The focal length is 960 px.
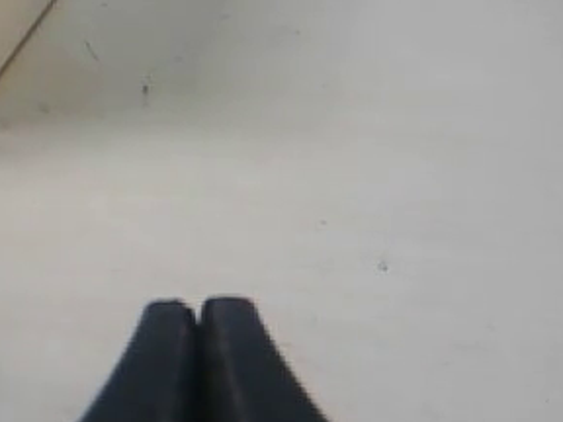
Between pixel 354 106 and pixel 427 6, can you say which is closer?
pixel 354 106

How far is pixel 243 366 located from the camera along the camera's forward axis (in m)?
0.099

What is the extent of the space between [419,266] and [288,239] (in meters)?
0.056

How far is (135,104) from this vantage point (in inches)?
20.07

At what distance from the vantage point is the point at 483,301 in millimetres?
404

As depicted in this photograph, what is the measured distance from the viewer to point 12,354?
361 millimetres

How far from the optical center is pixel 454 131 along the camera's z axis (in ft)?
1.665

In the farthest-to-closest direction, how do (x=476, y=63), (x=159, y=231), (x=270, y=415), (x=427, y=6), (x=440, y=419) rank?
(x=427, y=6) > (x=476, y=63) > (x=159, y=231) > (x=440, y=419) > (x=270, y=415)

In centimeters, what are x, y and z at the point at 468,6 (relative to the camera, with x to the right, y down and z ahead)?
(12.2, -13.3, 63.2)

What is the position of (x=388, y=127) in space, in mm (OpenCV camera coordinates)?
(55, -43, 505)

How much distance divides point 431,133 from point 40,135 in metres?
0.201

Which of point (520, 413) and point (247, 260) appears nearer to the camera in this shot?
point (520, 413)

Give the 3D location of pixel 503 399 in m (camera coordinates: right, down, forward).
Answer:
(0.079, 0.067, 0.364)

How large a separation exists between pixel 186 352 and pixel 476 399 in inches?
10.90

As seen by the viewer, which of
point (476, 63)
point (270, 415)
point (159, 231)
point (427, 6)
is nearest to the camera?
point (270, 415)

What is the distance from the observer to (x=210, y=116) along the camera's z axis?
50.5cm

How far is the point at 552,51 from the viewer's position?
587 millimetres

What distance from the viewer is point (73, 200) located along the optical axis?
43.9cm

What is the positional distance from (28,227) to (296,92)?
0.582ft

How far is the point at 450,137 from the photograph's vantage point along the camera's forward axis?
502mm

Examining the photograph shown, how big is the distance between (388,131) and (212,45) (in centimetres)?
12.9

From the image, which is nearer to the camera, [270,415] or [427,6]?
[270,415]

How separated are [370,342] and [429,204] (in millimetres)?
98
